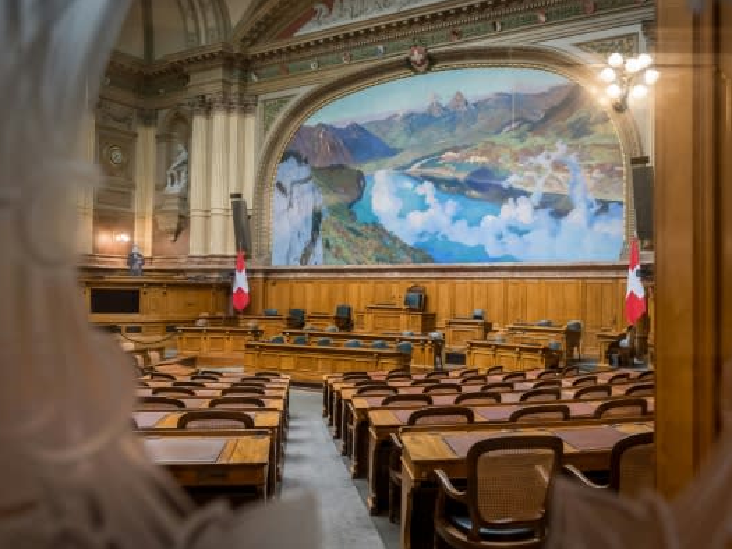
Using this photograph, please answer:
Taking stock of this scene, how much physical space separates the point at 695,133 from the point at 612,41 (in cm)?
1289

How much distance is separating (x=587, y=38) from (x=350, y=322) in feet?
27.6

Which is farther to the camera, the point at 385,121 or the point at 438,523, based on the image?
the point at 385,121

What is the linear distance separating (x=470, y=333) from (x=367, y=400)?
8.09 metres

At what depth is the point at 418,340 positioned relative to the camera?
1074 centimetres

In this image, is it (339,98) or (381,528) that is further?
(339,98)

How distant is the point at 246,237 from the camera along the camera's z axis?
52.0 feet

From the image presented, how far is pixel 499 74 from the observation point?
13792 mm

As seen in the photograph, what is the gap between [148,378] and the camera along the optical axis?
6712 millimetres

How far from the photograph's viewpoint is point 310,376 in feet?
34.2

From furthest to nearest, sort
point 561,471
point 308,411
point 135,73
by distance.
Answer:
1. point 135,73
2. point 308,411
3. point 561,471

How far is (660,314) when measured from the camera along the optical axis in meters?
1.25

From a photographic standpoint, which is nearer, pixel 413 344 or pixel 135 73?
pixel 413 344

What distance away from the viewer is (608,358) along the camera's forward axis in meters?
11.0

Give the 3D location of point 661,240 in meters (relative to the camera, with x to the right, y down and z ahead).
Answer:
(0.65, -0.07, 1.26)

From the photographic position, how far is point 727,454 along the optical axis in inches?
37.0

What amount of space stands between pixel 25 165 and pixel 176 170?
17913mm

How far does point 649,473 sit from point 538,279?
36.0ft

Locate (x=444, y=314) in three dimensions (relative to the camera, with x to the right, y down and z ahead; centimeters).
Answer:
(191, 96, 1436)

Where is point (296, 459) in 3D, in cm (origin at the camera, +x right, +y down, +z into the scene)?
(-64, 172, 564)

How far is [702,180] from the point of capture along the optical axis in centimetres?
114

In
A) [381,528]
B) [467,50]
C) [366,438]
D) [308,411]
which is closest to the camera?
[381,528]

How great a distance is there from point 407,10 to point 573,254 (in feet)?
23.3
